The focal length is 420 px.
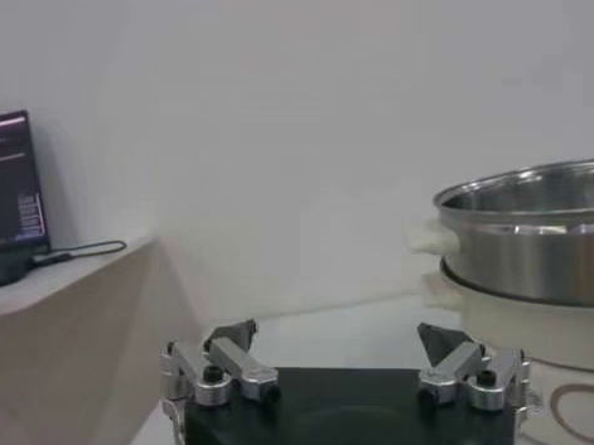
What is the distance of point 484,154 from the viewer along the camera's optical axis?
2.328ft

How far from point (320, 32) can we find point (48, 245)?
2.027 feet

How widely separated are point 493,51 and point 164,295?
0.74m

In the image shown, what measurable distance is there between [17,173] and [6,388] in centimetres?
46.1

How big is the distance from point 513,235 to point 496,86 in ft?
1.55

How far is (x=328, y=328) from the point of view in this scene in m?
0.70

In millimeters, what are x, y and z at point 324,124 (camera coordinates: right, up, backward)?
(50, 173, -735)

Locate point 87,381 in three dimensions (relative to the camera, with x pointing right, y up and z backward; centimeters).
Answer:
(-42.9, -32.6, -86.9)

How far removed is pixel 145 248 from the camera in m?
0.81

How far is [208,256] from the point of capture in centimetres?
79.7

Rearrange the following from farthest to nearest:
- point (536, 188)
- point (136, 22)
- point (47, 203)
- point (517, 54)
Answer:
point (47, 203) > point (136, 22) > point (517, 54) > point (536, 188)

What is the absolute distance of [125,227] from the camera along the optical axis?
0.81m

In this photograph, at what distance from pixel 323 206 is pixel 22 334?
667 millimetres

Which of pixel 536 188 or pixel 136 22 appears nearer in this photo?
pixel 536 188

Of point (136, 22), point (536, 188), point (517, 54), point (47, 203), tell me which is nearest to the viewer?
point (536, 188)

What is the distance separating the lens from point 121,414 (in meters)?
0.88

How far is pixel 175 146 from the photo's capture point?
771 millimetres

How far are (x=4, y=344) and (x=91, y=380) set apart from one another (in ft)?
0.62

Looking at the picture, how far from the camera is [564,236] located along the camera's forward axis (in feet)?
0.97

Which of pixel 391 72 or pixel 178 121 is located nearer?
pixel 391 72

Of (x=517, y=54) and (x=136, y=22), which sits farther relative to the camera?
(x=136, y=22)

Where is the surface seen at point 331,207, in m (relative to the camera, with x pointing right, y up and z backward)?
(0.063, 0.027, -0.757)

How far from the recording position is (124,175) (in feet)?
2.60
